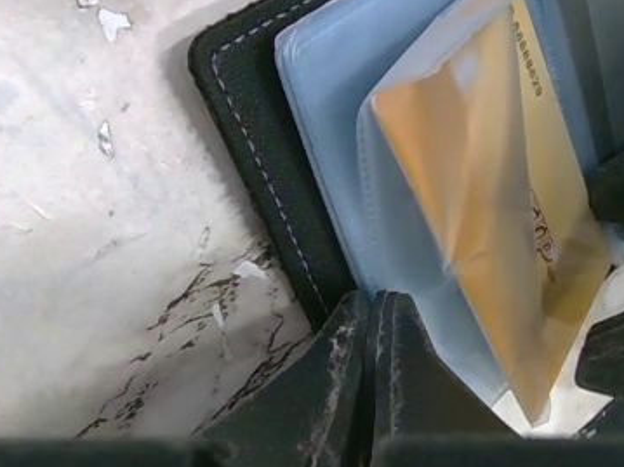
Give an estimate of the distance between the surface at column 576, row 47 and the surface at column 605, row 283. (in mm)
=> 69 millimeters
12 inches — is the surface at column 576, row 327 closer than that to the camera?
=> yep
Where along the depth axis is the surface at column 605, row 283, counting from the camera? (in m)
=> 0.198 meters
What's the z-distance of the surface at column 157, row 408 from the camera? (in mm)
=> 139 millimeters
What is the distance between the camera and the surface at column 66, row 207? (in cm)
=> 12.4 centimeters
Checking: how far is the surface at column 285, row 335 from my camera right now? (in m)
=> 0.149 meters
